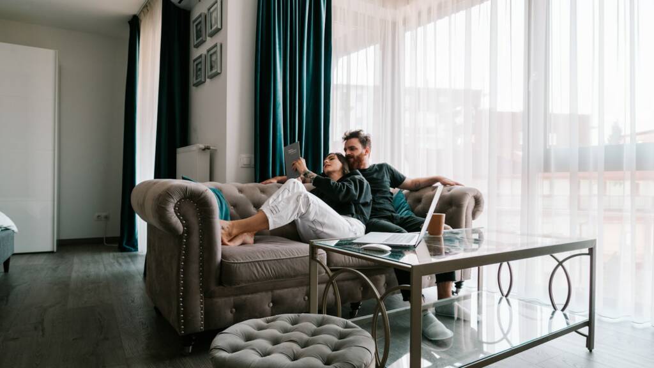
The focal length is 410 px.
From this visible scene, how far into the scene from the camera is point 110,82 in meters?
5.21

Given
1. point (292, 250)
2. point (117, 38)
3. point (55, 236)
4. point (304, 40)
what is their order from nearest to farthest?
point (292, 250) → point (304, 40) → point (55, 236) → point (117, 38)

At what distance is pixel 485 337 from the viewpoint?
1.57 metres

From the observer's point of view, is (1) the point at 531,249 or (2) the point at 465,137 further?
(2) the point at 465,137

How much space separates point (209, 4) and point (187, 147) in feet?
4.00

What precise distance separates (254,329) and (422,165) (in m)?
2.38

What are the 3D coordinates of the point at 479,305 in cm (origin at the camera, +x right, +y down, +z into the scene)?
(73, 58, 195)

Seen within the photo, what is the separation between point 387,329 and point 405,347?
0.36 metres

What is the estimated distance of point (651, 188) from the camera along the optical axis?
83.2 inches

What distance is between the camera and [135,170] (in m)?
4.58

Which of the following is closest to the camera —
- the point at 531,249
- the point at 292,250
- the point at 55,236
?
the point at 531,249

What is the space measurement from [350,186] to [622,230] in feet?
4.85

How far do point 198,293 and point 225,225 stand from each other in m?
0.37

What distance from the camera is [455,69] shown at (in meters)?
3.02

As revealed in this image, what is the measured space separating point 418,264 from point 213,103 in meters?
2.71

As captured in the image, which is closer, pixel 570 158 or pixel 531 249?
pixel 531 249

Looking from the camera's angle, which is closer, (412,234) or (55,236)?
(412,234)

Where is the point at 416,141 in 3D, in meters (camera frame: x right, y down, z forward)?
(0.71, -0.34, 3.27)

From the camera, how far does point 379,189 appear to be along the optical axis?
273cm

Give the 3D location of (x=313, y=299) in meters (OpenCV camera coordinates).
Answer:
(-0.05, 0.43, 1.55)

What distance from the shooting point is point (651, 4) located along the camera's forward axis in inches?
84.0

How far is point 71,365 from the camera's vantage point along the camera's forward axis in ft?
5.32

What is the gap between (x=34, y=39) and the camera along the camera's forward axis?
191 inches
